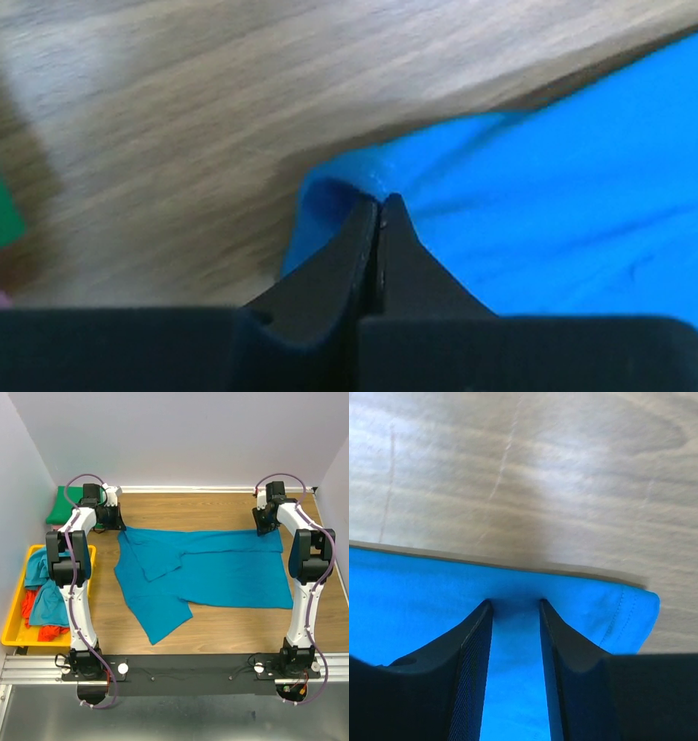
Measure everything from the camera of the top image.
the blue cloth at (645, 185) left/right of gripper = right
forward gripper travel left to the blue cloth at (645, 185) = 27 mm
